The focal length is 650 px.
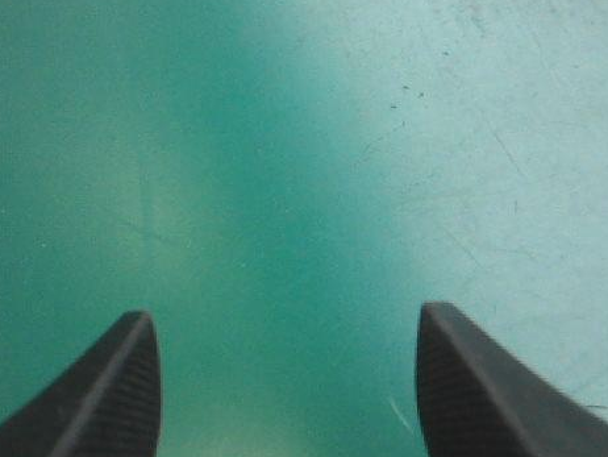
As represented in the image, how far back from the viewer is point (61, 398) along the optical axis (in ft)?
0.29

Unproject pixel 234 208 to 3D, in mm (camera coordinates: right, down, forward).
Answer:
(-41, -12, 385)

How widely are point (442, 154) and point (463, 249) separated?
5.4 centimetres

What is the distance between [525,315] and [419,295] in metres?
0.05

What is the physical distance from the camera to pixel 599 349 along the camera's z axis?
307 mm

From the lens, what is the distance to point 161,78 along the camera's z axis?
0.43m

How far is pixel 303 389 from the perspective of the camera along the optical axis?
0.34m

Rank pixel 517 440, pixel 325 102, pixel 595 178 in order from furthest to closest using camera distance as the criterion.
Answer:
1. pixel 325 102
2. pixel 595 178
3. pixel 517 440

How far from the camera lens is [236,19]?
0.43 metres

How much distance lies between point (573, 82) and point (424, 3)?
0.10m

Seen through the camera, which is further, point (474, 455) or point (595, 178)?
point (595, 178)

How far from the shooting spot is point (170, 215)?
1.304ft

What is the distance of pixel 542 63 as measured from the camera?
35.4cm

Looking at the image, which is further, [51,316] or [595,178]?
[51,316]

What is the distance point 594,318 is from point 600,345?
0.041 feet

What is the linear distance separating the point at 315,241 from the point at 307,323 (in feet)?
0.15

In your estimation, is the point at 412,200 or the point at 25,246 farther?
the point at 25,246

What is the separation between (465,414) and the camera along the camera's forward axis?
0.10 m

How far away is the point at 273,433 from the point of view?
34.1 centimetres

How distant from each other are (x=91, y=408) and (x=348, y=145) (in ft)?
0.99

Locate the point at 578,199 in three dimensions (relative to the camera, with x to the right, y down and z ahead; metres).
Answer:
(0.135, -0.015, 0.328)

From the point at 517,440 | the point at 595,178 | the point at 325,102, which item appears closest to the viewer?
the point at 517,440

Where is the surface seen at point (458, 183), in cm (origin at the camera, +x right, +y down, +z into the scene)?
(8.2, -2.4, 34.9)
